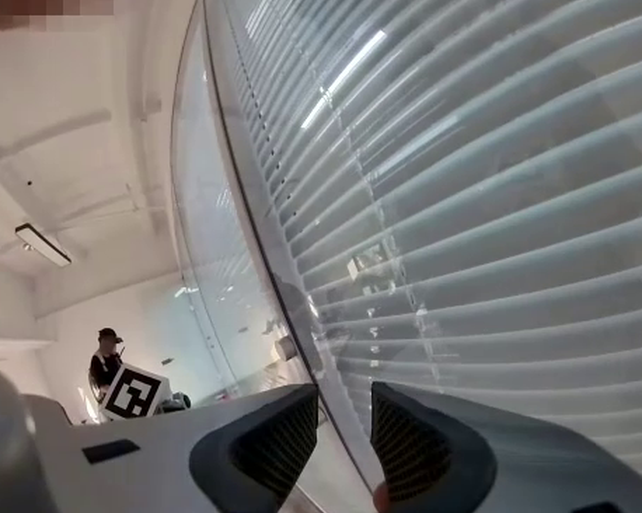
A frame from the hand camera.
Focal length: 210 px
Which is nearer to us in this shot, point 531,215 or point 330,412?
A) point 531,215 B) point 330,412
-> A
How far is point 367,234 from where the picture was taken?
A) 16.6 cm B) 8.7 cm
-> A
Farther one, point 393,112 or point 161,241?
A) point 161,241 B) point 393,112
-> A
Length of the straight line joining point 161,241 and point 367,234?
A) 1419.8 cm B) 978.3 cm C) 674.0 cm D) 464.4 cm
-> D
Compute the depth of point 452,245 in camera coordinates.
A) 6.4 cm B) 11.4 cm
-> B
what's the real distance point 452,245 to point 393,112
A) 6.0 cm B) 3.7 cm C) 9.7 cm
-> C
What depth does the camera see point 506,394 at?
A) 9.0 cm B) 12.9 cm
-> A
